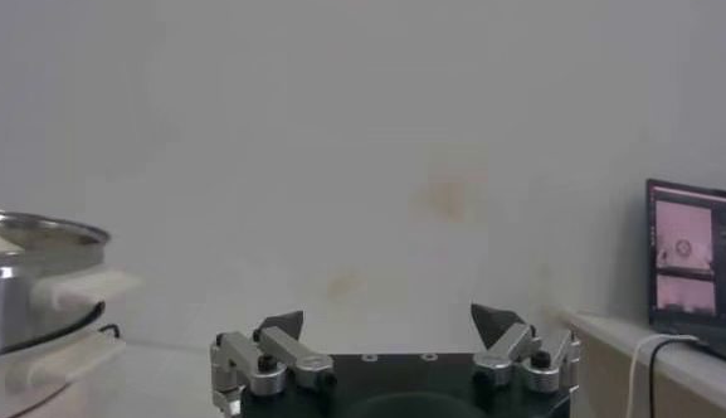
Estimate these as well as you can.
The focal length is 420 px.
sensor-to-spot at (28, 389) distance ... 12 in
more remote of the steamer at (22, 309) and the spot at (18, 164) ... the spot at (18, 164)
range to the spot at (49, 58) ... 27 in
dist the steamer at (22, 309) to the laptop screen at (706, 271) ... 37 in
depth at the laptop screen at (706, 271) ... 27 in
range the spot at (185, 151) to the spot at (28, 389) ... 18 in
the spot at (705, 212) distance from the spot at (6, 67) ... 48 in
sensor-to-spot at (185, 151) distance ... 28 in
